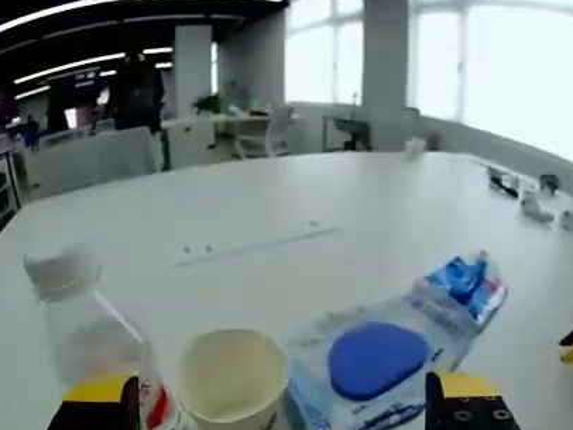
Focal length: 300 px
**Would you say the surface at (179, 233) or the surface at (236, 285) is farther from the camera?
Options: the surface at (236, 285) | the surface at (179, 233)**
the surface at (179, 233)

**Range to the surface at (319, 399)?
Options: 35.8 centimetres | 20.5 centimetres**
20.5 centimetres

**Tell me the distance between the camera and the surface at (395, 123).
Options: 75.3 centimetres | 142.7 centimetres**
142.7 centimetres

**depth from camera for the surface at (335, 348)
Options: 11.5 centimetres | 25.3 centimetres | 121.7 centimetres | 55.5 centimetres**
25.3 centimetres

**Can you tell if the surface at (237, 81) is closer to the camera than the surface at (278, 275)?
Options: Yes | No**
No

**The surface at (278, 275) to the surface at (335, 348), how far?
Options: 15.4 centimetres | 7.3 centimetres**
15.4 centimetres

**How long would a straight line from the surface at (395, 123) to the surface at (319, 399) be?
Options: 458.7 centimetres | 83.5 centimetres | 259.9 centimetres | 147.3 centimetres**
147.3 centimetres

